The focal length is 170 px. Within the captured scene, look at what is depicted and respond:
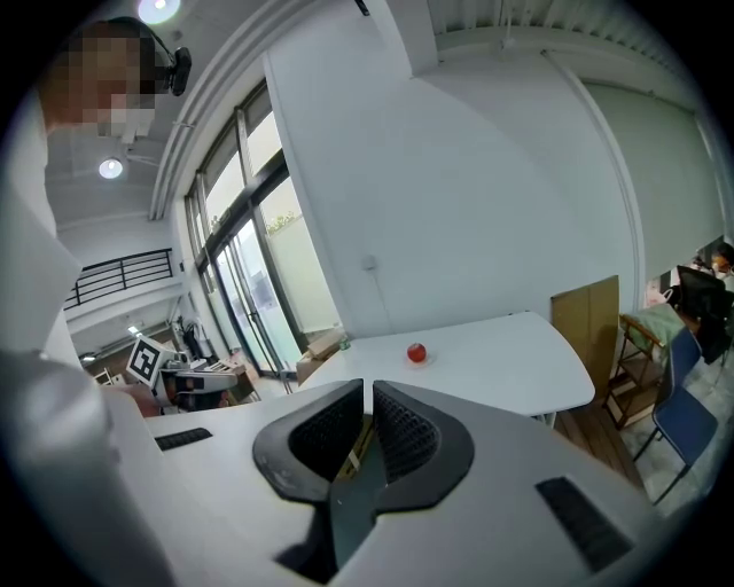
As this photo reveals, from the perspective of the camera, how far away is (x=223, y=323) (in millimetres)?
2651

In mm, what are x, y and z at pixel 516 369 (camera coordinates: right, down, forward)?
(467, 237, 416)

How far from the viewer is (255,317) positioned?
2116 millimetres

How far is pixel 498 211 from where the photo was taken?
0.763 m

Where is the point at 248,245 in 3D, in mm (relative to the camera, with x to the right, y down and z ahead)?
(-1543, -624, 1948)

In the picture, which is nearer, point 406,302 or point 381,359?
point 381,359

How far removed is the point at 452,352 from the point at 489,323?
0.878 feet

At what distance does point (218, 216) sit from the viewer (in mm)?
2030

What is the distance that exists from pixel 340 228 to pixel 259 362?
2.529 meters

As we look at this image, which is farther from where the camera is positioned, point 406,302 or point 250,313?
point 250,313

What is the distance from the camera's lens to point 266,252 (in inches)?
70.47

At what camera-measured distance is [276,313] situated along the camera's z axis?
196.5cm

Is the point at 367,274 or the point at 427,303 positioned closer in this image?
the point at 427,303

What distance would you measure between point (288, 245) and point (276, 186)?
29.85 inches

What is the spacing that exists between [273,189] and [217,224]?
120.7cm

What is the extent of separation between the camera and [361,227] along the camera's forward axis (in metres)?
1.077

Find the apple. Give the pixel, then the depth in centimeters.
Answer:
(415,354), 67.3 centimeters

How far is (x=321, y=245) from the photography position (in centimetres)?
120.7
